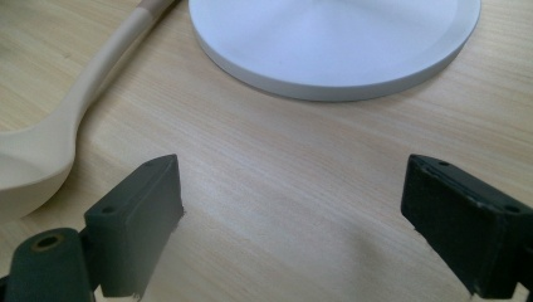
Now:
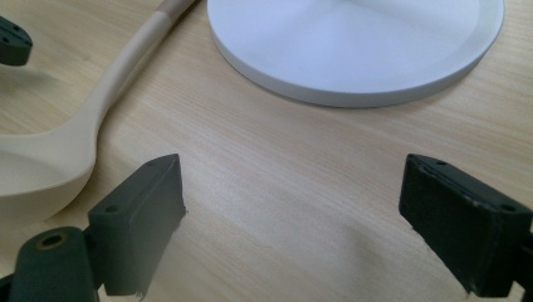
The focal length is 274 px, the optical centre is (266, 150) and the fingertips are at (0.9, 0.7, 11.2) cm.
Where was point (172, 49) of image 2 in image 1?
[154, 45]
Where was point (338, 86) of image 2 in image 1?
[317, 80]
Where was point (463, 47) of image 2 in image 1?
[441, 39]
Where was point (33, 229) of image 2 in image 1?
[10, 228]
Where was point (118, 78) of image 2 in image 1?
[98, 76]
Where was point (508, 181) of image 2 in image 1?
[483, 172]
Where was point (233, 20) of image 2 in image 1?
[214, 17]
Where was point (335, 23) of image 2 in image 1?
[316, 20]
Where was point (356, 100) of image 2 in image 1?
[335, 93]
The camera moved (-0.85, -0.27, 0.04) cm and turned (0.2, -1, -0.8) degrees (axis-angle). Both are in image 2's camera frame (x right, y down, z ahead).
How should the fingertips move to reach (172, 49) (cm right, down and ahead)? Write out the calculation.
Same point in image 1: (154, 45)
Lens distortion: small
Without the rotation = (154, 45) rotated by (-0.2, 1, 0.8) degrees = (161, 45)
Shift in x = 161 - 172 = -11 px
Pixels from centre = 161 - 266 = -105 px
Depth = (focal length · move right - pixels from centre · move ahead) / shift = (274 · (-0.85) - (-105) · 0.04) / (-11) = (-232.9 - (-4.2)) / (-11) = -228.7 / (-11) = 20.8 cm
Right of the camera = (x - centre x) · depth / focal length = (172 - 266) · 20.8 / 274 = -7.1 cm
Down from the camera = (y - centre y) · depth / focal length = (49 - 150) · 20.8 / 274 = -7.7 cm
Offset = (right, down, depth) - fingertips = (-7.1, -7.7, 20.8) - (0.9, 0.7, 11.2) = (-8.0, -8.4, 9.6) cm
Between the fingers? no
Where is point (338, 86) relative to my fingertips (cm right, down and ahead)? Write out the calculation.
Same point in image 1: (317, 80)
Lens distortion: small
Without the rotation = (317, 80) rotated by (-0.2, 1, 0.8) degrees = (323, 82)
Shift in x = 323 - 338 = -15 px
Pixels from centre = 323 - 266 = 57 px
Depth = (focal length · move right - pixels from centre · move ahead) / shift = (274 · (-0.85) - 57 · 0.04) / (-15) = (-232.9 - 2.28) / (-15) = -235.18 / (-15) = 15.7 cm
Right of the camera = (x - centre x) · depth / focal length = (338 - 266) · 15.7 / 274 = 4.1 cm
Down from the camera = (y - centre y) · depth / focal length = (86 - 150) · 15.7 / 274 = -3.7 cm
Offset = (right, down, depth) - fingertips = (4.1, -3.7, 15.7) - (0.9, 0.7, 11.2) = (3.2, -4.4, 4.5) cm
Between the fingers? no
